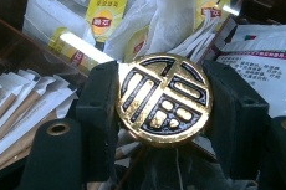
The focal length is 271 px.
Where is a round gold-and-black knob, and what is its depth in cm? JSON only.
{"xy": [163, 100], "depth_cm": 8.9}
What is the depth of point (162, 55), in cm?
9.6
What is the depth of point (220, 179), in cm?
10.5
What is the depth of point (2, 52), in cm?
17.8
